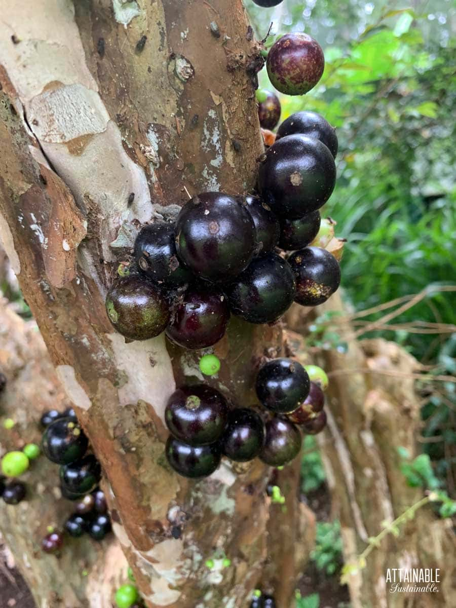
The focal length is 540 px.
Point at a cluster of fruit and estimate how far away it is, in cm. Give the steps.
Pixel: (245, 425)
Opposite edges: (166, 446), (323, 394)
Apparent size = √((323 − 166)² + (446 − 394)²) = 165 px
Physical size ≈ 6.1 cm
Depth = focal length × physical size ÷ apparent size = 540 × 6.1 ÷ 165 = 20.0 cm
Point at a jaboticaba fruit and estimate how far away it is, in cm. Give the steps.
Pixel: (215, 236)
Opposite edges: (205, 192), (225, 282)
Apparent size = √((225 − 205)² + (282 − 192)²) = 92 px
Physical size ≈ 2.6 cm
Depth = focal length × physical size ÷ apparent size = 540 × 2.6 ÷ 92 = 15.3 cm
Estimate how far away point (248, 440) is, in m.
0.197
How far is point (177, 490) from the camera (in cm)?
21.7
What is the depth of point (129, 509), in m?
0.214
